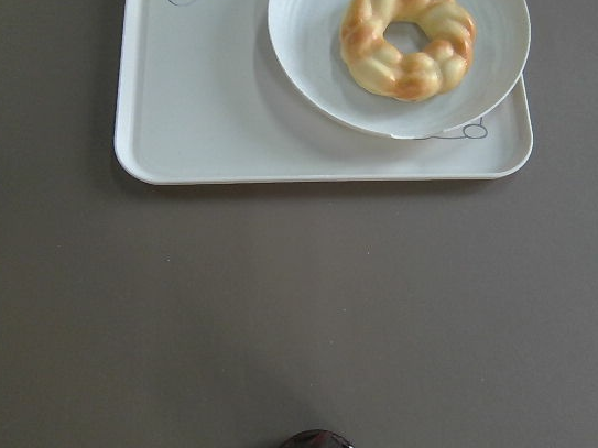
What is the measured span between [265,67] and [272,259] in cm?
15.3

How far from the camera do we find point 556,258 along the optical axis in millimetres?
366

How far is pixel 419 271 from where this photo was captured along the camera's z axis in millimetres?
361

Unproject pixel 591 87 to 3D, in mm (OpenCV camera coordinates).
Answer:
(233, -109, 405)

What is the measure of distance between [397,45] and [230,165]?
162 mm

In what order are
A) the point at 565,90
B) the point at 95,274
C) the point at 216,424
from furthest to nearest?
the point at 565,90, the point at 95,274, the point at 216,424

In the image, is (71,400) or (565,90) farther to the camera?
(565,90)

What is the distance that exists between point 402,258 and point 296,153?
109 mm

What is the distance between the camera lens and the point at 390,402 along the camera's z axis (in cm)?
33.7

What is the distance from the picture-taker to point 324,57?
40.0cm

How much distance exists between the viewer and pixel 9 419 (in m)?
0.328

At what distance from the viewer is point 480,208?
37.5 cm

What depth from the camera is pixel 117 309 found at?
34.9 centimetres

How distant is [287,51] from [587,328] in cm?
29.5

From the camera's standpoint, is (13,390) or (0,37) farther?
(0,37)

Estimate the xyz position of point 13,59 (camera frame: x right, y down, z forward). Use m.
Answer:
(-0.222, -0.128, 0.399)

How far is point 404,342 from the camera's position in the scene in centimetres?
34.8

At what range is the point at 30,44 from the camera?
1.322ft

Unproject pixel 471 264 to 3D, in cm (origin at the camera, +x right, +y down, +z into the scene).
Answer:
(12.3, 2.9, 36.3)

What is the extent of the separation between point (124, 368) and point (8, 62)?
0.255 meters

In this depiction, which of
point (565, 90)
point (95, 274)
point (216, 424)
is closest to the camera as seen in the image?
point (216, 424)

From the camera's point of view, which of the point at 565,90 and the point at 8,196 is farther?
the point at 565,90

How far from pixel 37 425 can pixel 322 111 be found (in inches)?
11.12
